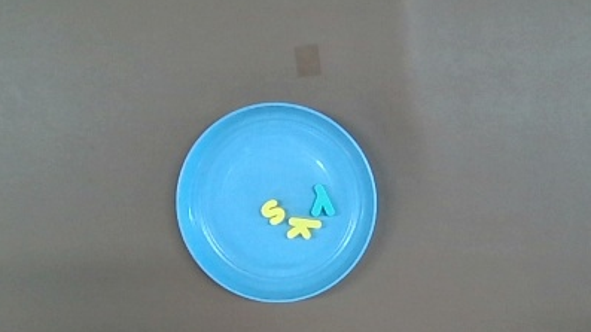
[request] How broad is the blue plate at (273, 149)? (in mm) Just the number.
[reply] 198
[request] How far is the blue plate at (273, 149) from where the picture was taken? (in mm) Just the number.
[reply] 581
